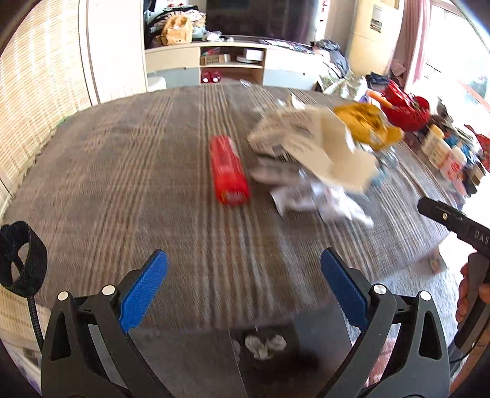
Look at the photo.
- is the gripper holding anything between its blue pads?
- No, nothing between them.
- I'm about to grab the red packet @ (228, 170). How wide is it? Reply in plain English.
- My estimate is 3.3 cm.
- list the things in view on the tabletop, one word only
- Packets
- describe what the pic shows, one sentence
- An open black gripper with blue pads faces a table with a grey-brown striped cover, holding a red packet and a pile of crumpled wrappers and bags, with a cluttered TV unit behind.
